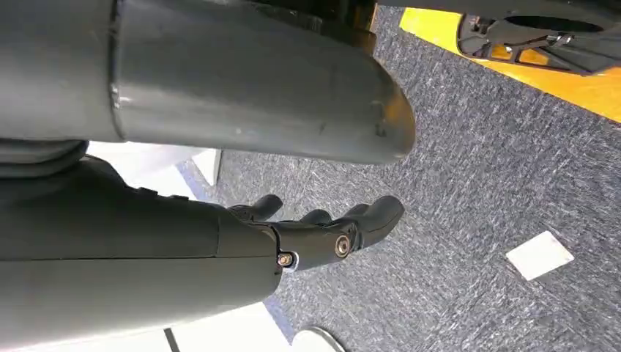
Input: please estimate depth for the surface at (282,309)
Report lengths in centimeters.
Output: 113.5
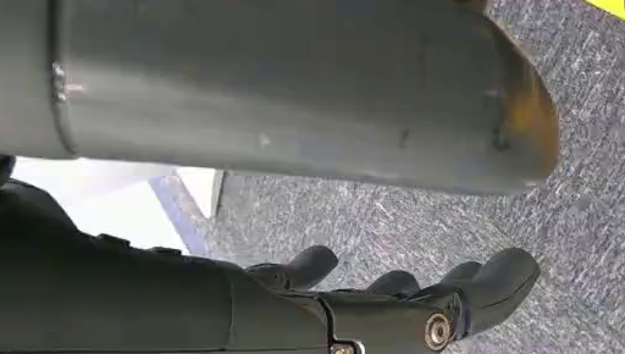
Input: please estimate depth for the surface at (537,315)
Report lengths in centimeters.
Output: 64.3
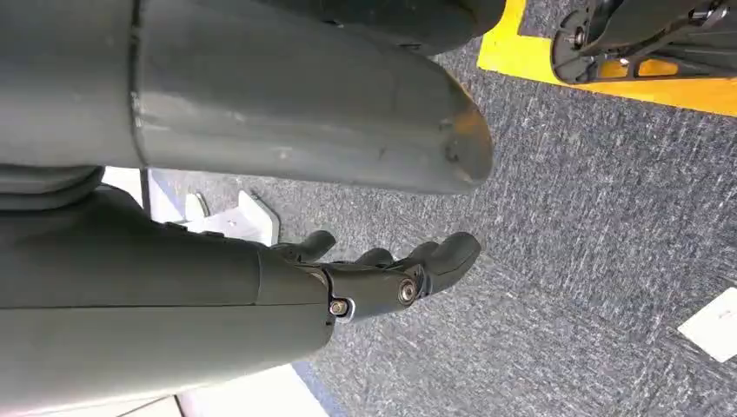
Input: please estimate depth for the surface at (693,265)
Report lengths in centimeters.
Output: 44.8
